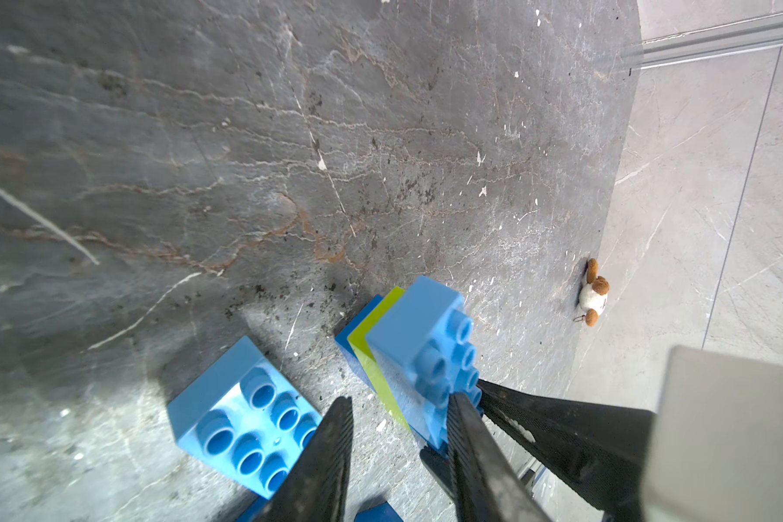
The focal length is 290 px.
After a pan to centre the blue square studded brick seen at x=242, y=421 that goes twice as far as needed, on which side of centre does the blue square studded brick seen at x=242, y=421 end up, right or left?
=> right
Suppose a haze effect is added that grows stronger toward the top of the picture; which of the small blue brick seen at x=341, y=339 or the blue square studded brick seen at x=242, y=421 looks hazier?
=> the small blue brick
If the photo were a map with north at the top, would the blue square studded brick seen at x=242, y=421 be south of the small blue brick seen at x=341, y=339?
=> yes
